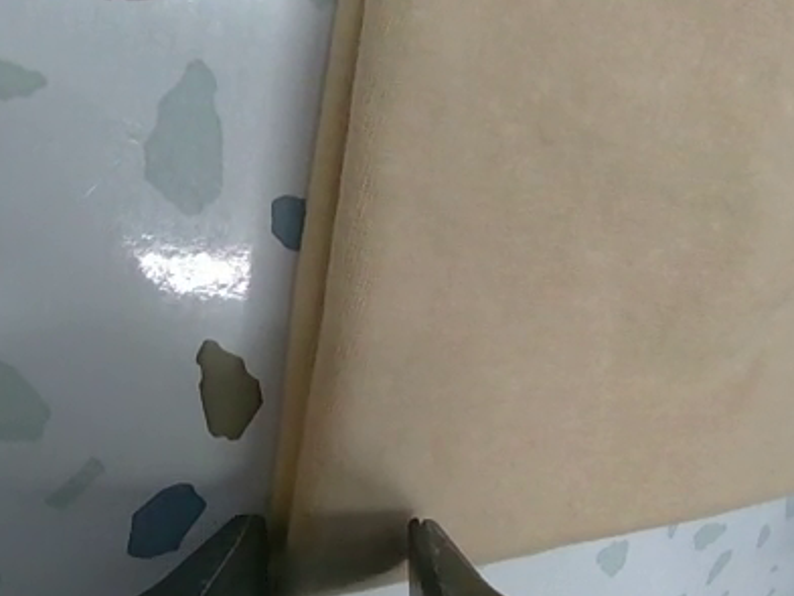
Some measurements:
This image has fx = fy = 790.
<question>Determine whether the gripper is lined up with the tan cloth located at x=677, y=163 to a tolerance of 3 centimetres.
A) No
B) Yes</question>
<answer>A)</answer>
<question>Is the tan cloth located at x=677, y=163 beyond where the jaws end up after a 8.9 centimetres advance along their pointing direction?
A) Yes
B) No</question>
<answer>B)</answer>
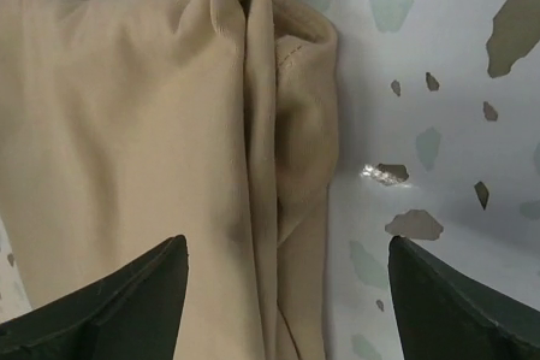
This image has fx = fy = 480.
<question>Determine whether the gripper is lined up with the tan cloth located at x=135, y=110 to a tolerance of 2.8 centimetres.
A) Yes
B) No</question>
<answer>B)</answer>
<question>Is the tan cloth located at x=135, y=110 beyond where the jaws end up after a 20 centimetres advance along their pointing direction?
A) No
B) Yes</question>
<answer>A)</answer>
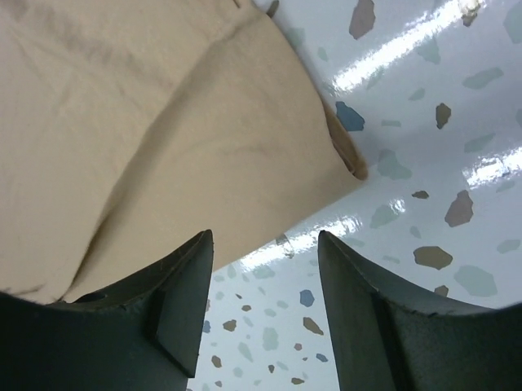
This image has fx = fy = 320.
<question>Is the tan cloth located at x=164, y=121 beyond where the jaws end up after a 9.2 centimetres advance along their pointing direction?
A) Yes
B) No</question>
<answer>A)</answer>
